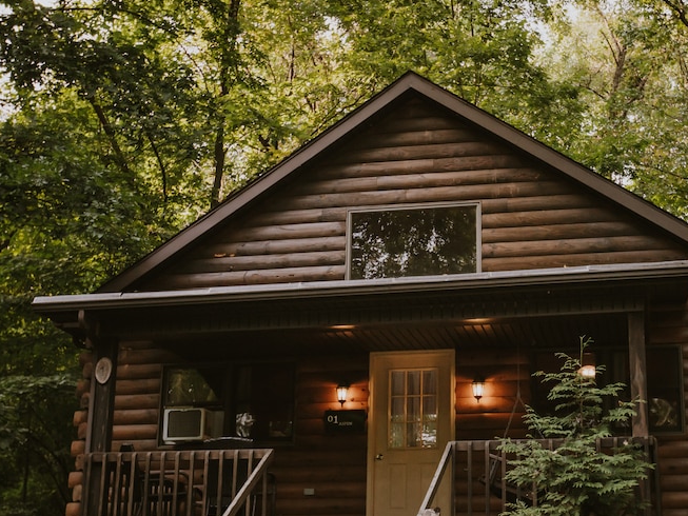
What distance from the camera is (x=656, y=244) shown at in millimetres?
11429

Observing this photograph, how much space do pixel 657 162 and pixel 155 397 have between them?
13.3 metres

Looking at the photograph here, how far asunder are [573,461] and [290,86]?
662 inches

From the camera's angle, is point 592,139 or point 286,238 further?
point 592,139

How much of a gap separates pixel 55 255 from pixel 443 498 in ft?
35.1

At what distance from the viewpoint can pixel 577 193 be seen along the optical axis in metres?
12.1

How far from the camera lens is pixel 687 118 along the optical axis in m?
19.6

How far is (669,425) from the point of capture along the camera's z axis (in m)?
10.8

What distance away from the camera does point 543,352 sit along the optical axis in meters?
11.7

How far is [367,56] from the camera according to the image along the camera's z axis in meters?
21.9

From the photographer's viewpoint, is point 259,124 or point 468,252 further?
point 259,124

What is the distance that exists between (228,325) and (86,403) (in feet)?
10.1

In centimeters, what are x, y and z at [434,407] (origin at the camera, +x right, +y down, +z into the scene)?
(121, 200, 1202)

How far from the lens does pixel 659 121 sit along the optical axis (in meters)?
20.0

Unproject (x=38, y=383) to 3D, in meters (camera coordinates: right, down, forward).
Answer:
(-5.15, 2.16, 16.04)

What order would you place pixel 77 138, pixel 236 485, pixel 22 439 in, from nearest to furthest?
pixel 236 485 < pixel 22 439 < pixel 77 138

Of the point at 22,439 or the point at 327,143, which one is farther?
the point at 22,439

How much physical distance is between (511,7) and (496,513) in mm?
15243

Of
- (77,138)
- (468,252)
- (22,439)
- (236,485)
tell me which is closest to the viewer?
(236,485)

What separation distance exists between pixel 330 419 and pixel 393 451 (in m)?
0.96

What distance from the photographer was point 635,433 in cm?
916

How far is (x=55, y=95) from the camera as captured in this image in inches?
644

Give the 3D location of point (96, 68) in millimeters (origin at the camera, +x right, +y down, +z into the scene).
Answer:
(-4126, -3164, 16178)
